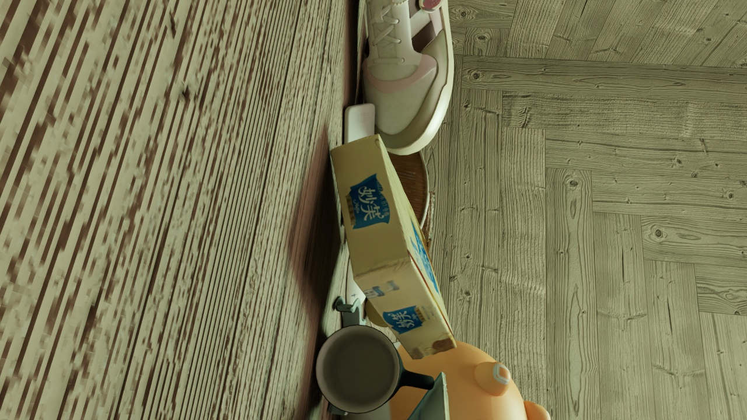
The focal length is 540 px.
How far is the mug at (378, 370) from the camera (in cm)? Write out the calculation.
Edge pixels: (316, 378), (433, 378)
Actual size ≈ 12.4 cm
Size in the image = 433 − 316 = 117 px
Distance from the camera = focal length × actual size ÷ size in the image = 540 × 12.4 ÷ 117 = 57.2 cm
